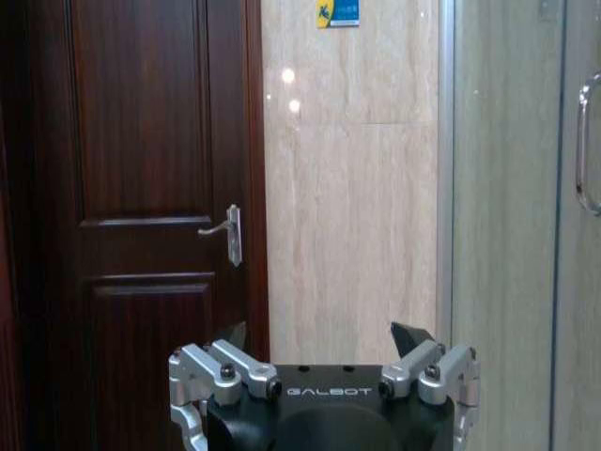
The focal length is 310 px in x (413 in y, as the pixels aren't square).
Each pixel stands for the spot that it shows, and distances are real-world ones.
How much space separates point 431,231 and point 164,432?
99.3 centimetres

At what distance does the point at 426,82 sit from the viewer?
0.878 m

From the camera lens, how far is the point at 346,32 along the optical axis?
2.861ft

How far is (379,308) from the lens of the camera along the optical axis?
2.949 feet

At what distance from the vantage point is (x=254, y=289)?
0.870 m

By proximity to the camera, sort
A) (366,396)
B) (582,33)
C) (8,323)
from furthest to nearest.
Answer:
(8,323)
(582,33)
(366,396)

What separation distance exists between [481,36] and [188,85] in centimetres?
83.6

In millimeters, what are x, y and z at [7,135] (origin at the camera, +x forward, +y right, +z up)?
(877, -857, 202)

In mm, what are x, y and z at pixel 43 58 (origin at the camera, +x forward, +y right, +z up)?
(951, -818, 401)

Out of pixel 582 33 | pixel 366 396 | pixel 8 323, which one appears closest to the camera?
pixel 366 396

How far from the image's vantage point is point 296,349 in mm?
900

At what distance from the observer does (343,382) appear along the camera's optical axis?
13.3 centimetres

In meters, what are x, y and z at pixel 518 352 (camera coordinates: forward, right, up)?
(0.597, 0.429, -0.185)

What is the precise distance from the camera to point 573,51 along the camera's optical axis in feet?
1.558

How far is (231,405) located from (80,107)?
1.135 m

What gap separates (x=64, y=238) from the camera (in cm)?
97.5

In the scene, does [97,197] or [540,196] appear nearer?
[540,196]

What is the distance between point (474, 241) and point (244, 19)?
0.766 metres

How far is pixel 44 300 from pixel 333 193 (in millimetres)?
961

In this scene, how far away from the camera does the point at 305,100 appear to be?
87.7cm

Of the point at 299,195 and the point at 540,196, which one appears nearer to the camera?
the point at 540,196

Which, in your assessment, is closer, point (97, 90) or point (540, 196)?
point (540, 196)

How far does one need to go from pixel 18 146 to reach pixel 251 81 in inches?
28.26
